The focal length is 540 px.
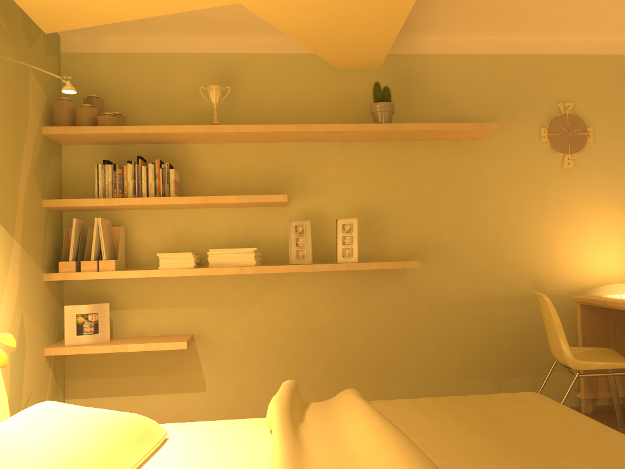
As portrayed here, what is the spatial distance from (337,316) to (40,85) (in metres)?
2.15

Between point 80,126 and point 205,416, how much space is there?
1.83 metres

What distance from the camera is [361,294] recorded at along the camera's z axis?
11.1 feet

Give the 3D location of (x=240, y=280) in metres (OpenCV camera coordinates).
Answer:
(-0.44, 0.28, 3.31)

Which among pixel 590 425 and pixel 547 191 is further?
pixel 547 191

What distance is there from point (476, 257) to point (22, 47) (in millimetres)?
2838

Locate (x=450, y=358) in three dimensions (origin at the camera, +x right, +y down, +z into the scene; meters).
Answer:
(0.87, 0.78, 3.42)

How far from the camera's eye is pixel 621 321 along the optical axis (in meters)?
3.36

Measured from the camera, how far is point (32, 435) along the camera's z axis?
1.49m

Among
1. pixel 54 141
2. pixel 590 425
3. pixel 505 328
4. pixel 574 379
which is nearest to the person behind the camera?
pixel 590 425

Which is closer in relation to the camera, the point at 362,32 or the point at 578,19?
the point at 362,32

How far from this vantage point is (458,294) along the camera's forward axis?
3.44 m

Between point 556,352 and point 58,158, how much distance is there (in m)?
3.00

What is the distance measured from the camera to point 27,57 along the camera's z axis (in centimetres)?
279

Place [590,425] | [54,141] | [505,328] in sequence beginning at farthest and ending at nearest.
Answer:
[505,328]
[54,141]
[590,425]

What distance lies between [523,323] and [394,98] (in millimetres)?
1664

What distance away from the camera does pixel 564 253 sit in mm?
3519

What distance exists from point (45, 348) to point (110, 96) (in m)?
1.51

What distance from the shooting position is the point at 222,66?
336cm

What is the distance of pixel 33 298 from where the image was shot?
2.78 metres

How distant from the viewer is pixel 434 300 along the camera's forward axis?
342cm

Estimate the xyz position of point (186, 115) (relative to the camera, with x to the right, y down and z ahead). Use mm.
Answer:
(-774, -733, 3325)
